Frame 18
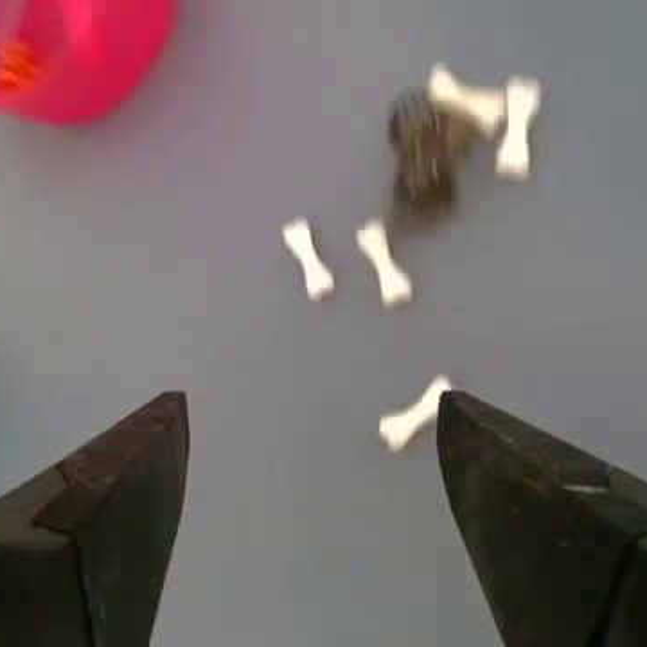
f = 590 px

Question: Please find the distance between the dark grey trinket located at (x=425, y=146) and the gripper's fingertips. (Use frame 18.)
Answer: around 10 cm

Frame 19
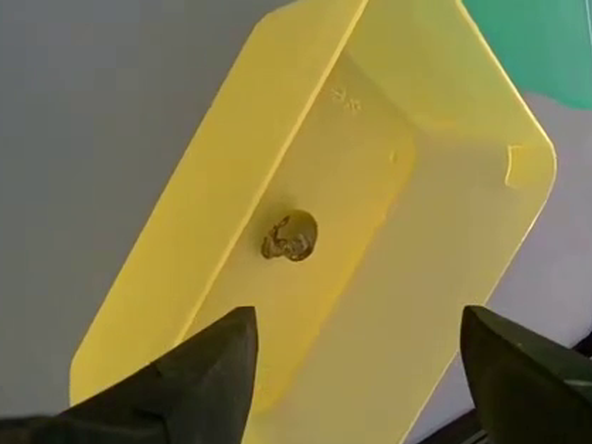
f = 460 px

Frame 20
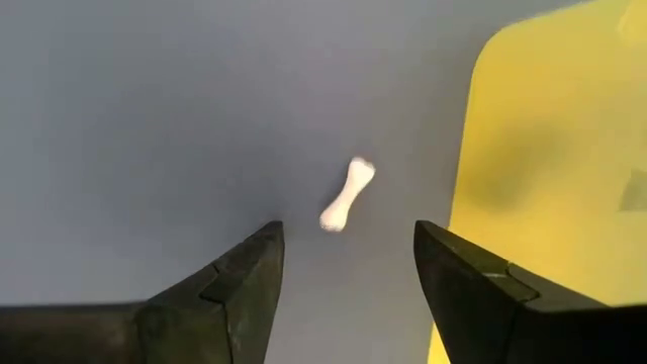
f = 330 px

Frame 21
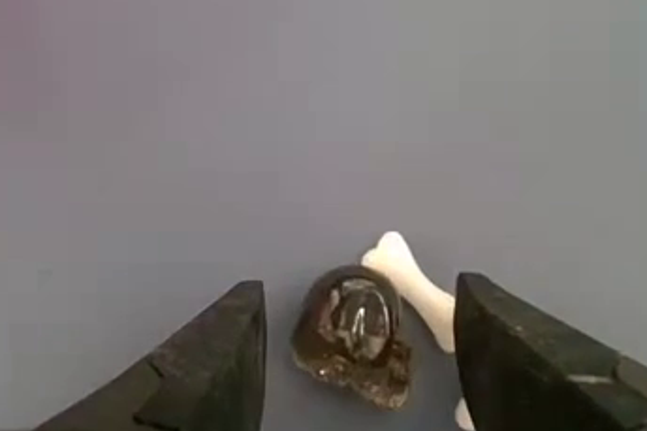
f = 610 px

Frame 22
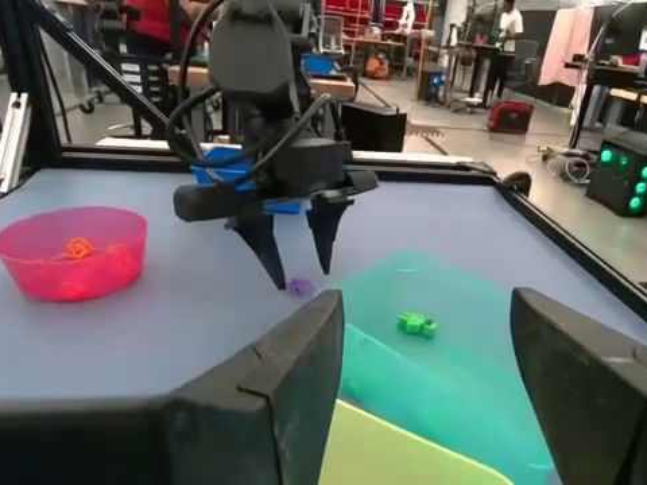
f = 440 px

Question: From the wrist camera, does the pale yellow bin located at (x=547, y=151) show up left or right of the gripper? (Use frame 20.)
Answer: right

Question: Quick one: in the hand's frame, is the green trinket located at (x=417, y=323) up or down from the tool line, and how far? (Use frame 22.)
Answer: 15 cm down

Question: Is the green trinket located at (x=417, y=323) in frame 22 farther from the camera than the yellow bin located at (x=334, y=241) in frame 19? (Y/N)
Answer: Y

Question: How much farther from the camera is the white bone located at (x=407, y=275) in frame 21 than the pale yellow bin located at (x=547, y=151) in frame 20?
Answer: 2 cm

